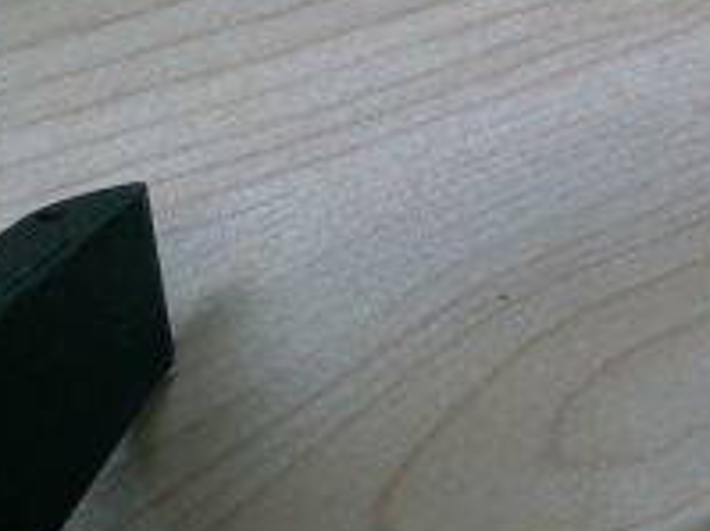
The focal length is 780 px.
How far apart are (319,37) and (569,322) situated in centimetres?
6.3

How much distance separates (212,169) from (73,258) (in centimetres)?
4.9

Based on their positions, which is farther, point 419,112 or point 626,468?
point 419,112

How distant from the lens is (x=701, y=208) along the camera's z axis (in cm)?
11.0

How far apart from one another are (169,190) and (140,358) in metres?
0.041

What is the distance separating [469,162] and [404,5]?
3.2cm

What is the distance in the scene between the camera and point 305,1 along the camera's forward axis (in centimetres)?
13.3

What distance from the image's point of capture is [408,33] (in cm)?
12.8

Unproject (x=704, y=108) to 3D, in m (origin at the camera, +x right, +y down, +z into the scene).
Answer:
(0.056, -0.025, 0.116)

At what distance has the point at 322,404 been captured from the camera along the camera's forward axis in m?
0.108

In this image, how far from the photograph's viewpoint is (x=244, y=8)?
0.440ft

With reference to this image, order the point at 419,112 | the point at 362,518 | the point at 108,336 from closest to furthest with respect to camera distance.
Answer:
the point at 108,336, the point at 362,518, the point at 419,112

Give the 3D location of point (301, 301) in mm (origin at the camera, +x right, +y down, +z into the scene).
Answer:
(-7, 5, 114)

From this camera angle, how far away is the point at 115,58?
0.133m

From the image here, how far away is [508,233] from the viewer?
0.113 metres

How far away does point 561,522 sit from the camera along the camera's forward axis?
9.8cm

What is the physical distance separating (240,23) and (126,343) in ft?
0.224

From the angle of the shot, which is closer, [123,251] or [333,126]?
[123,251]

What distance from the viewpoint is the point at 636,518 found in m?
0.097

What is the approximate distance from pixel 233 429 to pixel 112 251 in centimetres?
3.6

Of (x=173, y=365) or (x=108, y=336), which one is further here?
(x=173, y=365)

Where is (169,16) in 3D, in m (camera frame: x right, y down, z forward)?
(-0.031, -0.043, 0.135)

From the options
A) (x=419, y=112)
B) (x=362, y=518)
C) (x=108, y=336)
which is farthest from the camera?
(x=419, y=112)
